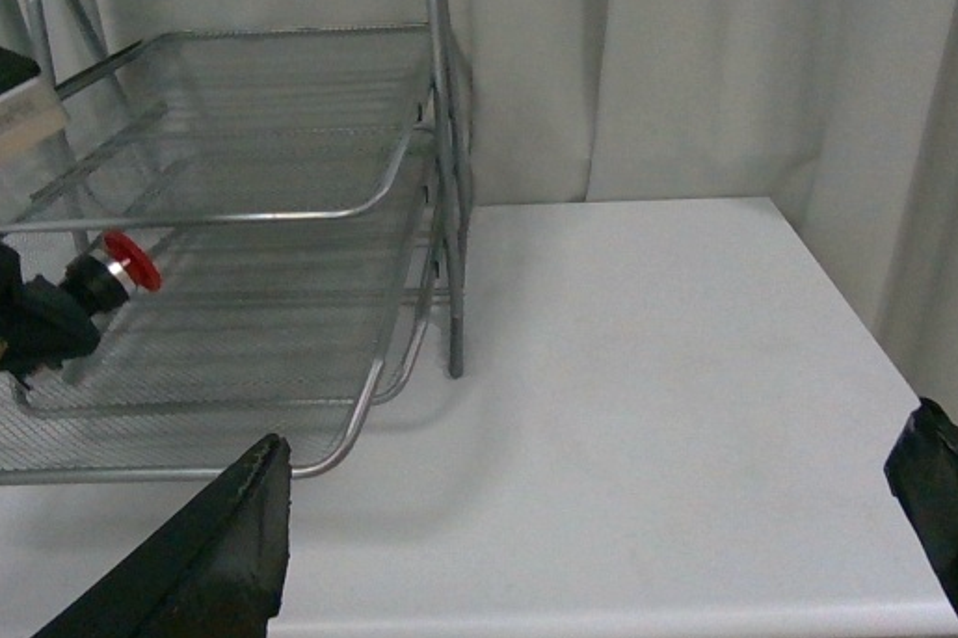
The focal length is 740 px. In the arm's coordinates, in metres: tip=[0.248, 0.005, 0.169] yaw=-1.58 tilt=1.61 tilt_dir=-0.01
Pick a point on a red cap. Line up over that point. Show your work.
Red cap: pixel (131, 259)
Where the gripper would land: below the picture
Offset right in the picture: about -0.212 m
Offset up in the picture: about 0.272 m
Picture right, in the arm's axes = (cos(yaw), sin(yaw)) = (cos(-1.58), sin(-1.58)) = (-0.009, -1.000)
Picture up, in the arm's axes = (-sin(yaw), cos(yaw)) = (1.000, -0.009)
Move = offset right * picture right + offset up * picture up = -0.212 * (-0.009, -1.000) + 0.272 * (1.000, -0.009) = (0.274, 0.210) m
New position = tip + move = (0.248, 0.005) + (0.274, 0.210) = (0.522, 0.215) m
Length of the move = sqrt(0.274^2 + 0.210^2) = 0.345 m
Lined up already (within 0.02 m)? 0.345 >= 0.02, so no
